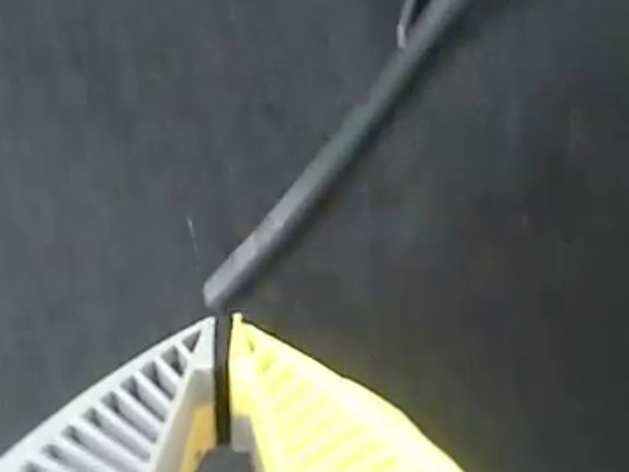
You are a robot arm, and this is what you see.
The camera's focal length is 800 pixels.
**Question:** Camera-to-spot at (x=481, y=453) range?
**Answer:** 14.0 centimeters.

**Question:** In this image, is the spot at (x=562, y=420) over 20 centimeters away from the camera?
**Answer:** No.

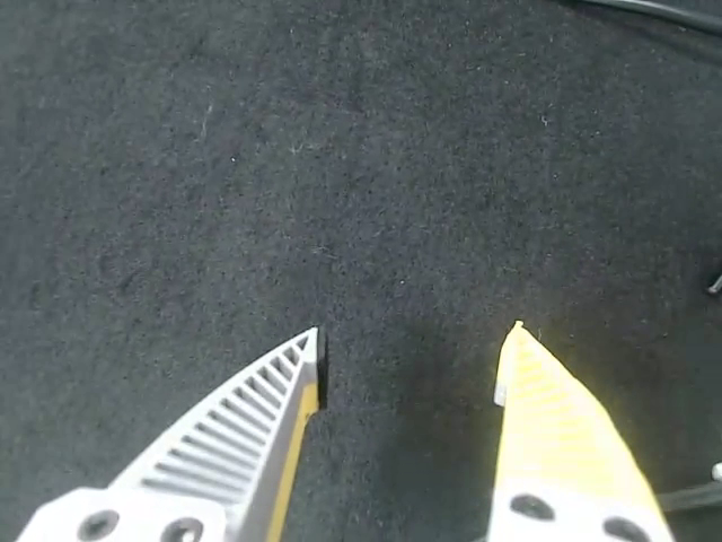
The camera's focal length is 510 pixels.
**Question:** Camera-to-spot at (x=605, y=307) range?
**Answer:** 16.1 centimeters.

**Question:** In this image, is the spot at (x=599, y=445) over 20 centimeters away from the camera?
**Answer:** No.

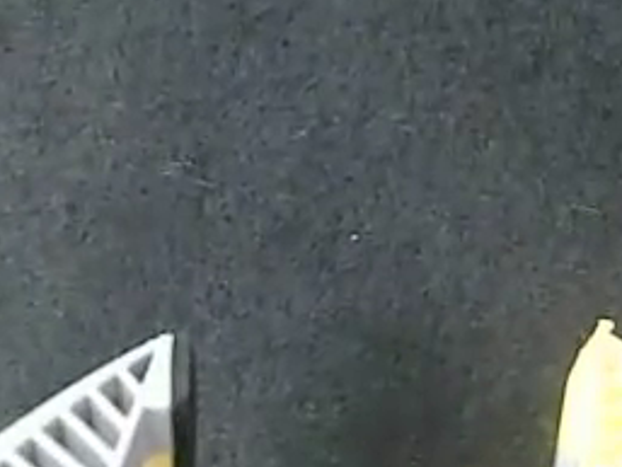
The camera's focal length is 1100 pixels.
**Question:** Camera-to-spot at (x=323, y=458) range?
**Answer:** 16.0 centimeters.

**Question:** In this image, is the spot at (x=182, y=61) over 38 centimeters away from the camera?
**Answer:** No.

